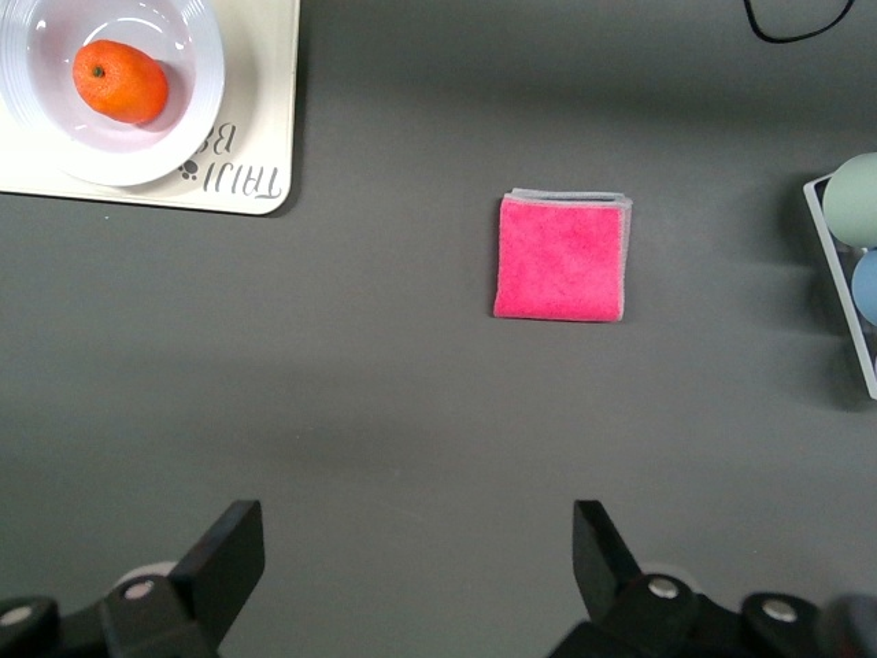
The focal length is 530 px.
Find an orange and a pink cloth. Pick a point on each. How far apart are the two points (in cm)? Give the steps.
Orange: pixel (119, 81), depth: about 46.4 cm
Pink cloth: pixel (562, 240), depth: about 49.6 cm
Offset in the image plane: about 42.0 cm
Depth offset = 49.6 - 46.4 = 3.2 cm
Total distance = sqrt(offset in the image plane^2 + depth offset^2) = sqrt(42.0^2 + 3.2^2) = 42.1 cm
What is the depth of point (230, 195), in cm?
52.4
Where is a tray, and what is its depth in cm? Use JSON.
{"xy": [239, 172], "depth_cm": 52.1}
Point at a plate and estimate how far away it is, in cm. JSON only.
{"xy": [99, 150], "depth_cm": 52.7}
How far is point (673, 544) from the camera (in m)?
0.549
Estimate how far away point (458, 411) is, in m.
0.544
